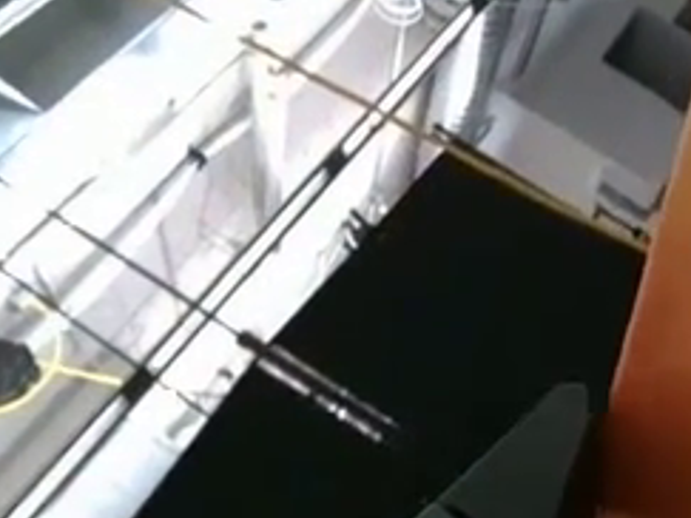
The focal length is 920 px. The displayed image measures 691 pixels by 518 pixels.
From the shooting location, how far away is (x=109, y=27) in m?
3.19

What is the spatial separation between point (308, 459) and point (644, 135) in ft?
11.46

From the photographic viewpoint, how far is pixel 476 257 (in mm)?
2472

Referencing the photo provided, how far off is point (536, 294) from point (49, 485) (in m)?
2.40

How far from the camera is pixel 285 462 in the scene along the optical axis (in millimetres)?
2225

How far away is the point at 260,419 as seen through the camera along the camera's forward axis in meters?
2.27

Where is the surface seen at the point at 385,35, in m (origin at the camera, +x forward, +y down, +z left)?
(4.862, -1.158, -0.219)

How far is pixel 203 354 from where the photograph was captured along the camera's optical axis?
4.24 m

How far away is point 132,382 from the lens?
13.640 feet

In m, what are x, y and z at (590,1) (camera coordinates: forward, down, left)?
(5.209, -1.508, -1.413)

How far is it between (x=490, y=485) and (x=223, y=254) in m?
4.42

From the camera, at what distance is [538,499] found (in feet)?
0.24

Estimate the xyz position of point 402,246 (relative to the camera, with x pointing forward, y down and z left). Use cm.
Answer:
(248.6, -3.4, -15.8)

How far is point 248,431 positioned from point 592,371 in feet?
2.82

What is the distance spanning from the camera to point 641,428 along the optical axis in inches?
3.79

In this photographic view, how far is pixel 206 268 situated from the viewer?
4428 millimetres

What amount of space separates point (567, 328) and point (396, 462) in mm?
568
